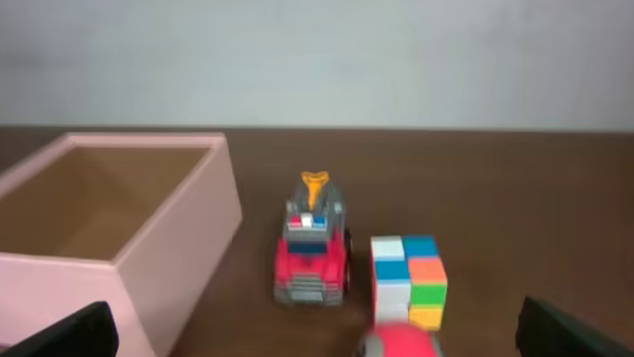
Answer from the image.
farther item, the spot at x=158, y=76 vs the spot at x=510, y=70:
The spot at x=158, y=76.
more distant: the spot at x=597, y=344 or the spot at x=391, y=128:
The spot at x=391, y=128.
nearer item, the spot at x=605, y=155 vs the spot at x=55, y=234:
The spot at x=55, y=234.
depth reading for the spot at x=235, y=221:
42.3 centimeters.
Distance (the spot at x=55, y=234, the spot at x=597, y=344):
47.3 centimeters.
